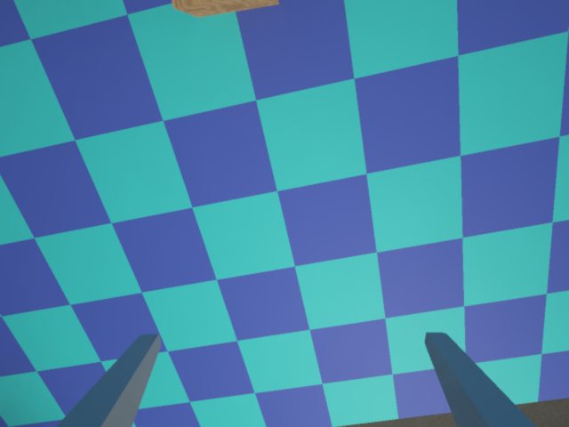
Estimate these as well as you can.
Pixel column 132, row 9 lies at roughly 16.8cm from the camera.
Pixel column 223, row 270 lies at roughly 22.2cm from the camera.
Pixel column 498, row 141 lies at roughly 18.8cm from the camera.
Pixel column 279, row 126 lies at roughly 18.7cm from the camera.
Pixel column 260, row 179 lies at roughly 19.9cm from the camera.
Pixel column 128, row 244 lies at roughly 21.6cm from the camera.
